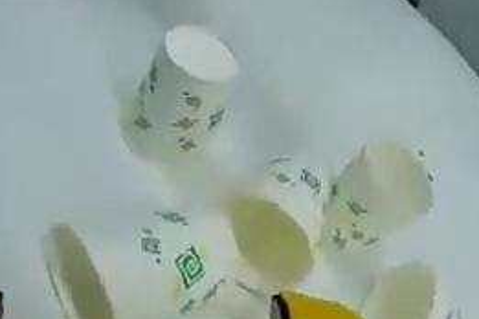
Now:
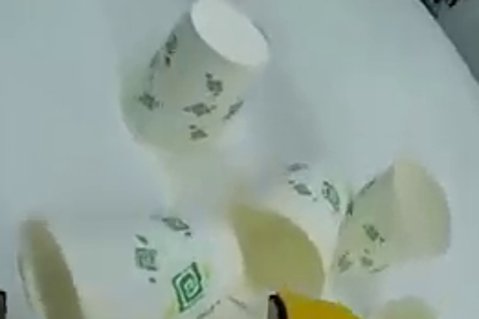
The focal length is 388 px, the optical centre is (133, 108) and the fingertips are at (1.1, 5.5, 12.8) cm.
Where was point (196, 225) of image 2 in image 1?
[192, 216]
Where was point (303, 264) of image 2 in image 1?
[293, 243]
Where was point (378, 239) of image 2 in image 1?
[361, 211]
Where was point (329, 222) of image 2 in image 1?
[311, 203]
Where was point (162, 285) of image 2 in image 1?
[167, 265]
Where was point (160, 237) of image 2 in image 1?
[161, 228]
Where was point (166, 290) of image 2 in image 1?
[171, 270]
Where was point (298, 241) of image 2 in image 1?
[285, 223]
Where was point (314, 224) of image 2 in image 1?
[298, 207]
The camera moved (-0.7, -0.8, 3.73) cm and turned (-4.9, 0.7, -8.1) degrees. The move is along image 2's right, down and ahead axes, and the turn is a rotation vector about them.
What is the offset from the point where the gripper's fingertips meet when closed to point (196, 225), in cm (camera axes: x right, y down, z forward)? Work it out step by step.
In image 1: (192, 216)
Lens distortion: small
With the camera's turn undone = (192, 216) rotated by (4.9, -0.7, 8.1) degrees = (173, 188)
Disparity in y = 188 − 225 = -37 px
Pixels from centre = 188 − 108 = 80 px
Depth = (focal length × move down − pixels from centre × move ahead) ÷ disparity = (388 × (-0.8) − 80 × 3.73) ÷ (-37) = (-310.4 − 298.4) ÷ (-37) = -608.8 ÷ (-37) = 16.5 cm
Right of the camera ≈ 2.8 cm
Down from the camera ≈ 5.2 cm
Offset = (right, down, depth) − fingertips = (2.8, 5.2, 16.5) − (1.1, 5.5, 12.8) = (1.7, -0.3, 3.7) cm
Would closing now pinch that exact spot? no
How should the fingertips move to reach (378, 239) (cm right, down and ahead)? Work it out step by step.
In image 1: (361, 211)
Lens distortion: too large to triangulate
Depth ≈ 19.1 cm
Right of the camera ≈ 14.8 cm
Down from the camera ≈ 7.9 cm
Offset = (right, down, depth) − fingertips = (14.8, 7.9, 19.1) − (1.1, 5.5, 12.8) = (13.7, 2.4, 6.3) cm
Would closing now pinch that exact spot? no
